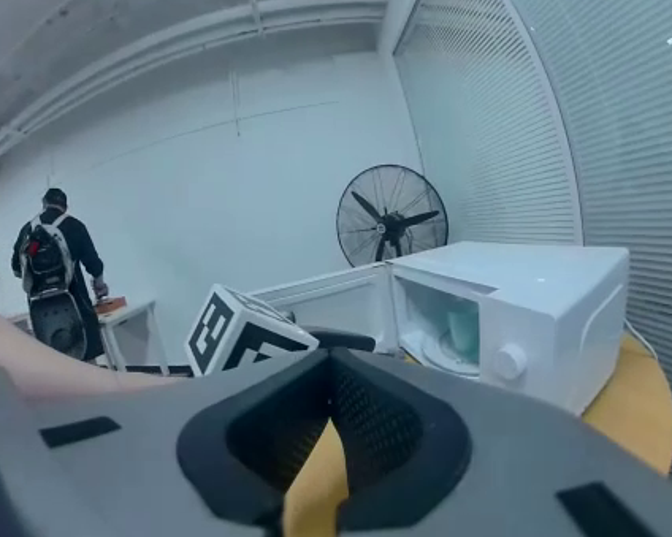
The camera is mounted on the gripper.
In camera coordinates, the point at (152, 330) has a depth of 179.4 centimetres.
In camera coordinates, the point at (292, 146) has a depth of 166.5 centimetres.
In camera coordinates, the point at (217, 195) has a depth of 169.8 centimetres.
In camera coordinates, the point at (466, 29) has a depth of 67.5 centimetres.
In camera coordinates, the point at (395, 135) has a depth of 167.6 centimetres.
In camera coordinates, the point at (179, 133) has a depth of 158.8 centimetres.
